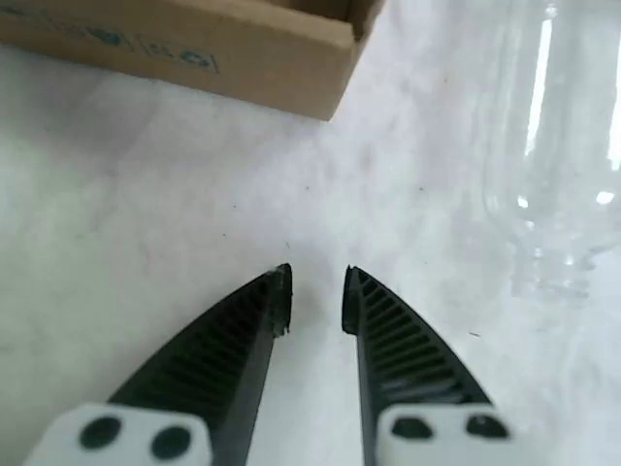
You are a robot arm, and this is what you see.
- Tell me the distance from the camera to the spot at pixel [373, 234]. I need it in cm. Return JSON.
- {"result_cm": 18.1}
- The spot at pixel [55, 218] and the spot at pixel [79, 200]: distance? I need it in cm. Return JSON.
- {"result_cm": 1.1}
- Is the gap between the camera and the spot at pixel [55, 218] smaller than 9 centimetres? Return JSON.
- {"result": false}
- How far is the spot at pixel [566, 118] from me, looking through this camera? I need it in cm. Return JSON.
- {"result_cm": 19.4}
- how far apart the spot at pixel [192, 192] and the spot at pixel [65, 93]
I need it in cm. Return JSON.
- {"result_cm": 6.3}
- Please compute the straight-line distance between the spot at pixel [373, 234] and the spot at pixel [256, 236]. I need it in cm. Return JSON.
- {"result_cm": 4.8}
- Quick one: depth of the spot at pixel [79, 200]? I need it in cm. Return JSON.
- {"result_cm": 17.1}
